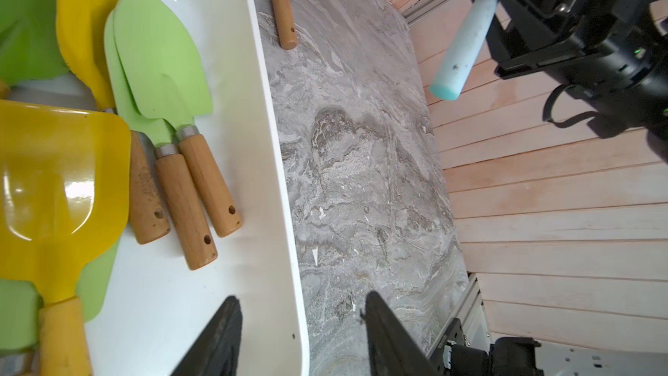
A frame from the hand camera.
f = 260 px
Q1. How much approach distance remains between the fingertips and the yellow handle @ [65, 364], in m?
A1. 0.009 meters

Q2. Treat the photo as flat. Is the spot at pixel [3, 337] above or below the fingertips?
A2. below

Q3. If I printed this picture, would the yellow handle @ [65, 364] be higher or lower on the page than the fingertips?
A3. lower

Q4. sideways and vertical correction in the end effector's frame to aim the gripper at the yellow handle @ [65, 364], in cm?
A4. left: 12.0 centimeters, down: 5.6 centimeters

